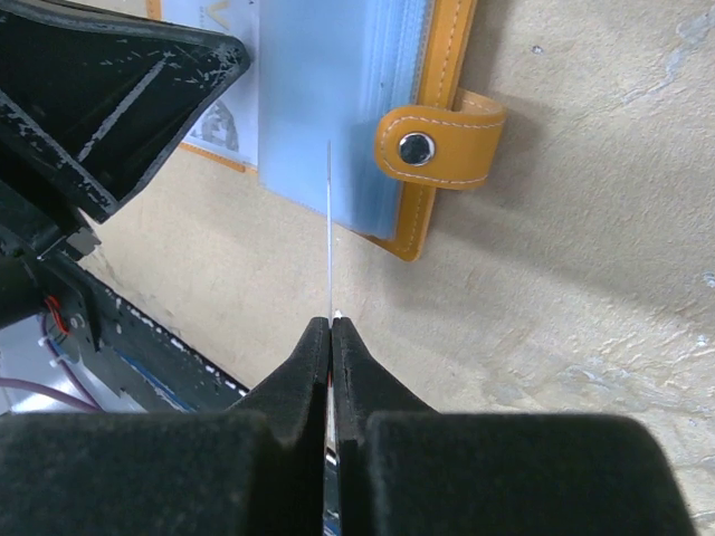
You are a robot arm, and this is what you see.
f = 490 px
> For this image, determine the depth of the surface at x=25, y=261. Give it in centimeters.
43.7 centimeters
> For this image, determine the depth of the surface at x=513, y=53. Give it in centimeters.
14.3 centimeters
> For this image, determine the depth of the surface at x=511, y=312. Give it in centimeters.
17.7 centimeters
